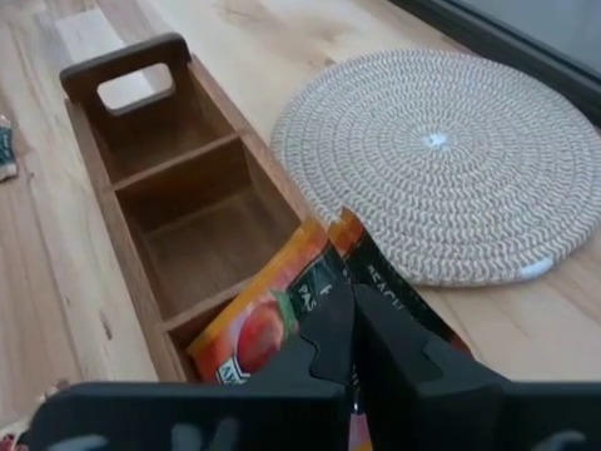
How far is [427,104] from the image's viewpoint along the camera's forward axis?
0.268m

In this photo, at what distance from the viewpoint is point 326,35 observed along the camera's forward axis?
0.342 metres

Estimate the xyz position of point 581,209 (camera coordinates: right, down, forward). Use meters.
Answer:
(0.148, -0.008, 0.208)

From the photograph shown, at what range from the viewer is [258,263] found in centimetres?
20.5

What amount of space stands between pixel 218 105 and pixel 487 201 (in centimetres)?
15.3

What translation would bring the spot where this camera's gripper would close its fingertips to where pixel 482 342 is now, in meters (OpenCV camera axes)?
(0.068, 0.033, 0.071)

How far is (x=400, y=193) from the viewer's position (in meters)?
0.225

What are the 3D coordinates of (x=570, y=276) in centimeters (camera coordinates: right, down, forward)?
(13.3, 2.5, 19.5)

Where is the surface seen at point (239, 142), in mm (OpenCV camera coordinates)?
(-30, -41, 203)

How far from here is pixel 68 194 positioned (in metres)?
0.254

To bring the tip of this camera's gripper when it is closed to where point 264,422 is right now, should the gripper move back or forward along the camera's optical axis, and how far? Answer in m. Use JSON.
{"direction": "back", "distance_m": 0.072}

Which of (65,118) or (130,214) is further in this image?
(65,118)

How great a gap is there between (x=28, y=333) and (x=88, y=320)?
0.029 m

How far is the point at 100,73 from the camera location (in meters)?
0.224

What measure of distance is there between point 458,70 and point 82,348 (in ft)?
0.954

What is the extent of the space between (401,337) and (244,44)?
326 millimetres

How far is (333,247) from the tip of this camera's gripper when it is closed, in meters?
0.029

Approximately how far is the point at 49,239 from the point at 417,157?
0.715ft

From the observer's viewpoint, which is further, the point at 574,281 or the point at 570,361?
the point at 574,281

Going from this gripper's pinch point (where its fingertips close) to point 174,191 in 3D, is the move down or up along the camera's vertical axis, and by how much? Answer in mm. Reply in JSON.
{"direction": "up", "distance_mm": 37}

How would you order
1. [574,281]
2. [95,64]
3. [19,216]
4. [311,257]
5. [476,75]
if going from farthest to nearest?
1. [476,75]
2. [19,216]
3. [95,64]
4. [574,281]
5. [311,257]

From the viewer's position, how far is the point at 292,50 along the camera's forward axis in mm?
333

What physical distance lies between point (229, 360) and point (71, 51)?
0.338 meters

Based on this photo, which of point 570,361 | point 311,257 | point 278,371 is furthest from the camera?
point 570,361

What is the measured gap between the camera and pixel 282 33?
0.350m

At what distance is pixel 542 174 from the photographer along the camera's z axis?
22.5cm
